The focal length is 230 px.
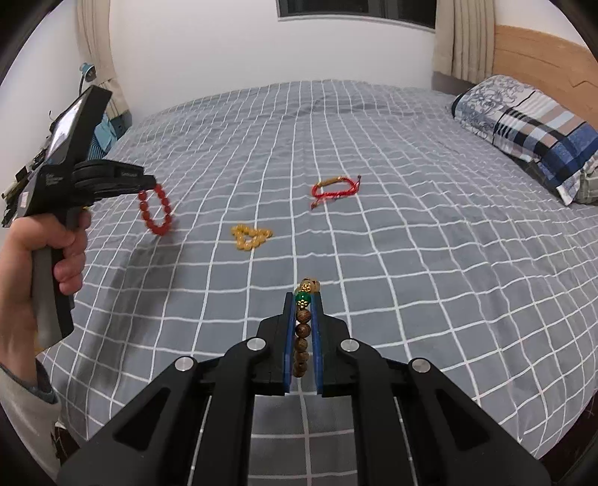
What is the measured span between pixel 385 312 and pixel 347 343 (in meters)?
0.146

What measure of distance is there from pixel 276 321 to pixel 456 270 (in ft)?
0.763

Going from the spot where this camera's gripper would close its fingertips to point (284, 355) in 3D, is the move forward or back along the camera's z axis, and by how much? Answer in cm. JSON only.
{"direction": "back", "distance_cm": 5.8}

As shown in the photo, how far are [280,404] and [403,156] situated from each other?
483 mm

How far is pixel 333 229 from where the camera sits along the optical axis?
0.930 feet

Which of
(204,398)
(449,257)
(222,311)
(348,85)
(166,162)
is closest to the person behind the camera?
(204,398)

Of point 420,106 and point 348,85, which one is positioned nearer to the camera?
point 420,106

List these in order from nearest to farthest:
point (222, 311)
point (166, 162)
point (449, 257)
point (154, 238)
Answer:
point (222, 311) → point (449, 257) → point (154, 238) → point (166, 162)

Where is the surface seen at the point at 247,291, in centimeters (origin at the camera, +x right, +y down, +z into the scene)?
(-5.9, 4.9, 22.9)

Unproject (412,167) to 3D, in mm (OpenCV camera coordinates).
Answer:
(208, -147, 395)

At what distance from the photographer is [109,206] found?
0.395 metres

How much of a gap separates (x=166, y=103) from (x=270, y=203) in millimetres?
1171

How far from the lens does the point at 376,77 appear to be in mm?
894

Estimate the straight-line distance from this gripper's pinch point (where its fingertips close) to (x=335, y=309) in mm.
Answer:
88

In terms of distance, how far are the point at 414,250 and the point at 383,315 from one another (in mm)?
95

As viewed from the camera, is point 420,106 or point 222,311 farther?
point 420,106

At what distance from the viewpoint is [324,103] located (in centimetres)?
75.2

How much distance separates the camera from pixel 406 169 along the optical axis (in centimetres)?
39.1

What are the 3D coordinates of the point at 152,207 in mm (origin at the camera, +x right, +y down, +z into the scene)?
(-288, -68, 361)

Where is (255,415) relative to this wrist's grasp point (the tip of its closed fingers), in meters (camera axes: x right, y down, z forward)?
(-0.039, 0.094, 0.007)

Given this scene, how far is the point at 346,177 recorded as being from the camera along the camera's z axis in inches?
14.97

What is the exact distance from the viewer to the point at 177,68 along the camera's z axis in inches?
31.39

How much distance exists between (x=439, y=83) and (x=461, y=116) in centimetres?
45.1

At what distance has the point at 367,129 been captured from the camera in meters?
0.586

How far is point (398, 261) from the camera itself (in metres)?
0.243

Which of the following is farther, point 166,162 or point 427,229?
point 166,162

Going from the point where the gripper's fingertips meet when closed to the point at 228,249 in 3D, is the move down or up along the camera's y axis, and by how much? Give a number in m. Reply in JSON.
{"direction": "up", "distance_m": 0.030}
